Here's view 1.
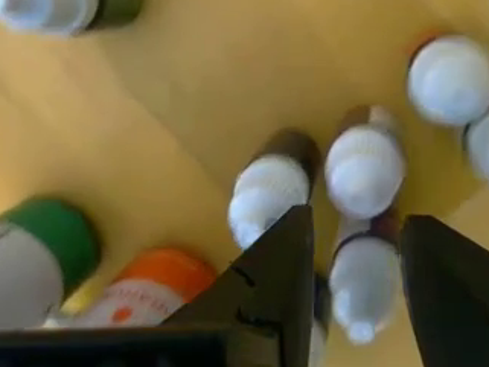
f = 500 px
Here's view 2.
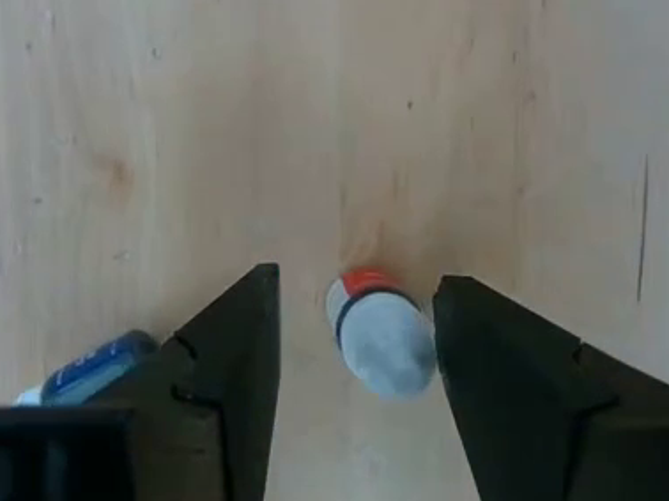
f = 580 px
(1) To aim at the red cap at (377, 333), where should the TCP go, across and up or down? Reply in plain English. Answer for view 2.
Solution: The offset is 0.2 centimeters right and 0.5 centimeters down.
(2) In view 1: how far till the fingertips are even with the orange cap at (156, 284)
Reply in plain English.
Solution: 2.5 centimeters in the pointing direction.
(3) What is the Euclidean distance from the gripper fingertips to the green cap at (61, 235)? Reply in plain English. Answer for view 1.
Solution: Around 10.1 centimeters, I'd say.
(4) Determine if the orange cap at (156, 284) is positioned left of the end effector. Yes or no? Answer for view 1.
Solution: Yes
